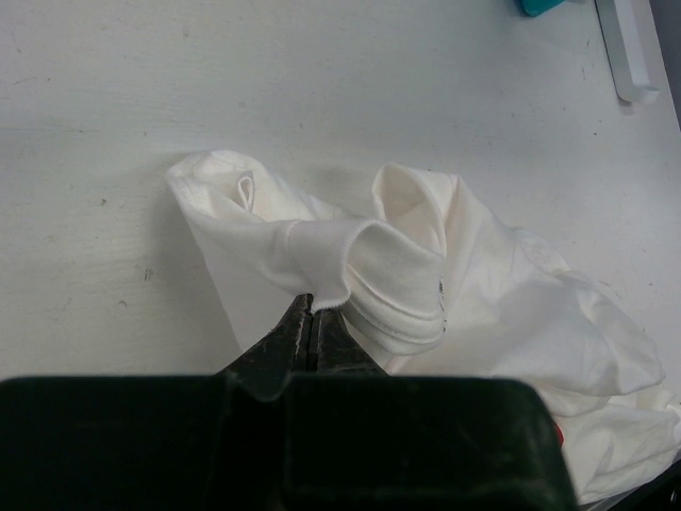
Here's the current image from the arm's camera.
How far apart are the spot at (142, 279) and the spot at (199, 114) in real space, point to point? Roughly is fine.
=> approx. 0.11 metres
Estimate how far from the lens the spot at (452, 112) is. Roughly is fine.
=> approx. 0.35 metres
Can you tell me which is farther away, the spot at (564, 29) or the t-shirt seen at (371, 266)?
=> the spot at (564, 29)
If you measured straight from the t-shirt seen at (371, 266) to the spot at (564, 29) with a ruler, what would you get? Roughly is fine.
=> approx. 0.46 metres
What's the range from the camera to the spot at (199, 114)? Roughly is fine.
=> approx. 0.25 metres
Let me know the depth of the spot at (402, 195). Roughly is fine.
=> approx. 0.24 metres
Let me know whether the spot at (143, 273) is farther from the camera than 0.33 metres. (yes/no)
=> no
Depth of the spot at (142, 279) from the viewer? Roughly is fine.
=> approx. 0.23 metres
